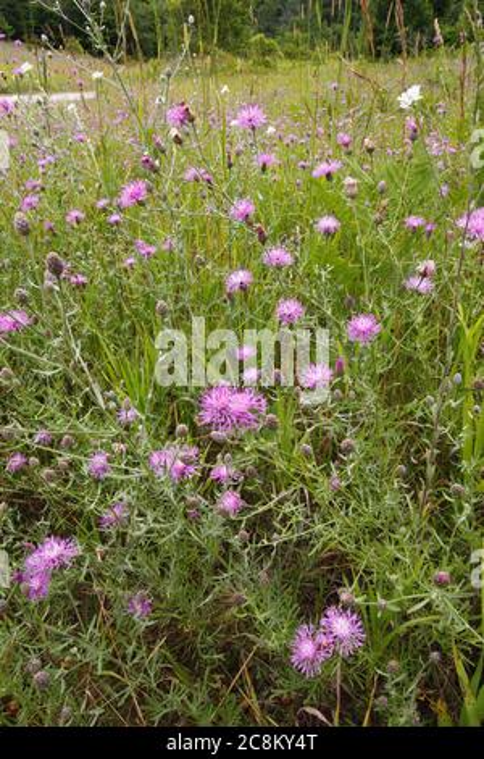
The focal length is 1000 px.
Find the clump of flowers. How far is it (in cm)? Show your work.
Location: (231, 409)
Opposite edges: (200, 409), (265, 407)
Size in the image = sqrt((265 - 200)^2 + (409 - 407)^2) = 65 px
True size ≈ 5.5 cm
Depth = focal length * true size / size in the image = 1000 * 5.5 / 65 = 84.6 cm
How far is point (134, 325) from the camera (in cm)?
110.7
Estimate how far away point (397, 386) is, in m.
0.975
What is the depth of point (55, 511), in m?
0.897
